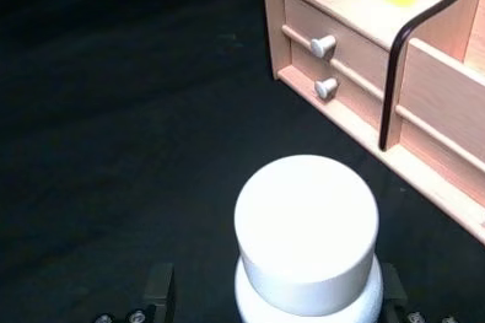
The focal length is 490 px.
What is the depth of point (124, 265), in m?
0.277
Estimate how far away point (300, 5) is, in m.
0.316
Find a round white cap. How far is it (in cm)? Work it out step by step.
Location: (306, 216)
Edge pixels: (306, 155), (306, 315)
Size in pixels = 315 - 155 = 160 px
True size ≈ 4.1 cm
Distance from the camera = focal length · true size / size in pixels = 490 · 4.1 / 160 = 12.6 cm
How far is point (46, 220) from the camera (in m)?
0.305
